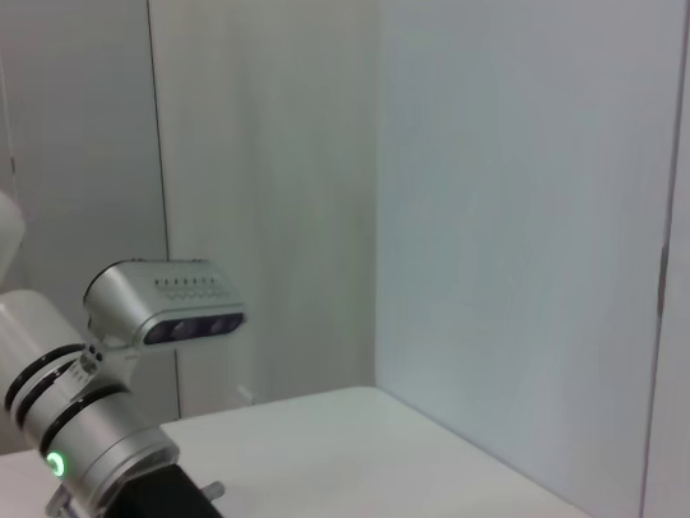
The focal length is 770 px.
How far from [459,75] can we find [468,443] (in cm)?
35.2

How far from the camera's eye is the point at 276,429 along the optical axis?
2.581ft

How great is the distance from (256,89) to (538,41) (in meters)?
0.887

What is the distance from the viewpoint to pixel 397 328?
858 millimetres

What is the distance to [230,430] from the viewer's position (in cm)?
78.2

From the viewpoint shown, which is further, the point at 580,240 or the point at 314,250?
the point at 314,250

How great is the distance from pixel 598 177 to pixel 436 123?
0.698ft

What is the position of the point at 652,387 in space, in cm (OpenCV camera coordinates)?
(22.2, 9.3, 56.4)

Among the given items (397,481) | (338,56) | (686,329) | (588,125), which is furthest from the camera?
(338,56)

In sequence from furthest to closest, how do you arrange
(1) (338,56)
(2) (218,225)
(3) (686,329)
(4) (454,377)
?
(2) (218,225) > (1) (338,56) > (4) (454,377) > (3) (686,329)

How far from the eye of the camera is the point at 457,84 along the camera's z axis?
2.406 feet

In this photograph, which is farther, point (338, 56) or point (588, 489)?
point (338, 56)

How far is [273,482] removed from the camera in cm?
67.6

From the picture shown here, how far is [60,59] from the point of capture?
1.666 meters

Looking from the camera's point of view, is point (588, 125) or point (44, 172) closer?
point (588, 125)

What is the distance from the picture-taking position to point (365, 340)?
121.1 cm

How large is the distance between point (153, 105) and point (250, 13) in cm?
45.4

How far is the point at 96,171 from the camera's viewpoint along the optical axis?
1.766 meters

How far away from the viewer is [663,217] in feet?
1.790

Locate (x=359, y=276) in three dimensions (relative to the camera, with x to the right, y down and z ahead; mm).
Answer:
(22, 27, 1215)

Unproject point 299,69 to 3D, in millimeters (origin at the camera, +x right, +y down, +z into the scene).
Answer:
(-78, -321, 1319)

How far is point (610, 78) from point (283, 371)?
3.281 feet

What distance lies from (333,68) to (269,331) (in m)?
0.538
